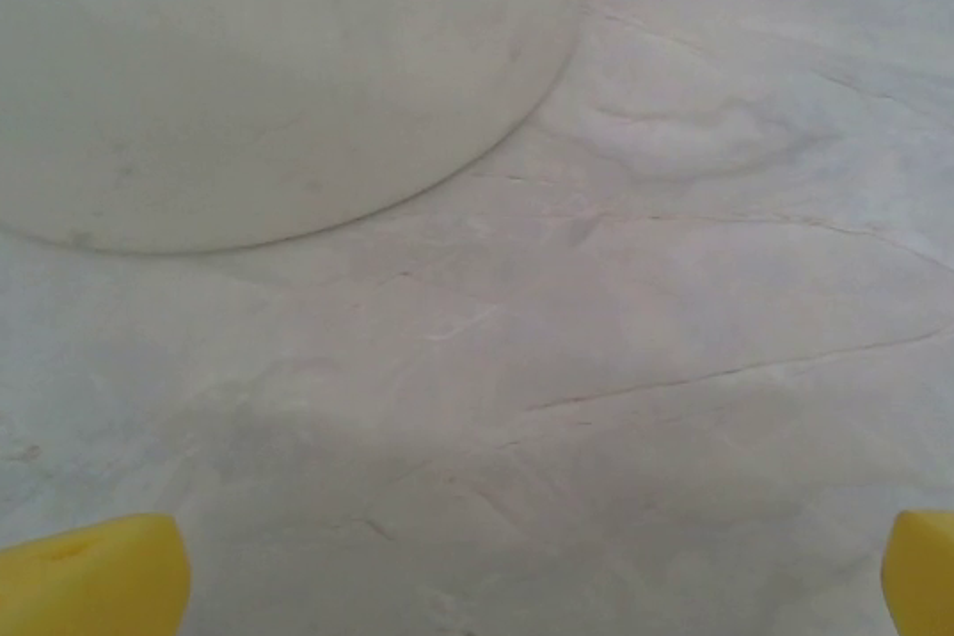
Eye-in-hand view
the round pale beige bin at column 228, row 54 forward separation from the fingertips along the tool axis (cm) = 6.8
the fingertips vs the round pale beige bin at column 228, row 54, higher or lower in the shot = lower
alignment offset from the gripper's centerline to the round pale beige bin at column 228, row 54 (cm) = left 5.7 and up 5.5
